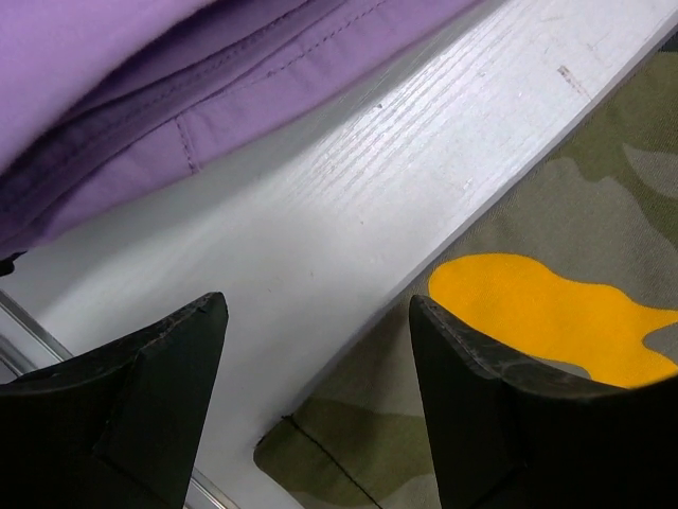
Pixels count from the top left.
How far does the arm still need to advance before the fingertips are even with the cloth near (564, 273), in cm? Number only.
2.2

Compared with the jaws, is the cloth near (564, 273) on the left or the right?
right

